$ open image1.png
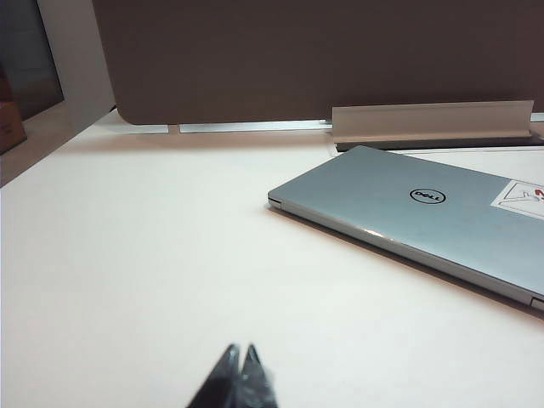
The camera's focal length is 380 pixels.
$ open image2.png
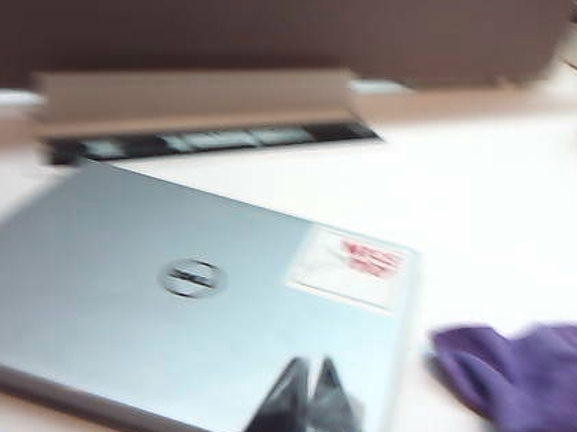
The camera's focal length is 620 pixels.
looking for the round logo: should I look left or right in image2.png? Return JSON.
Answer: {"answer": "left"}
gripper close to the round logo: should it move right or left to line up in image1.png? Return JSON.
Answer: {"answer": "right"}
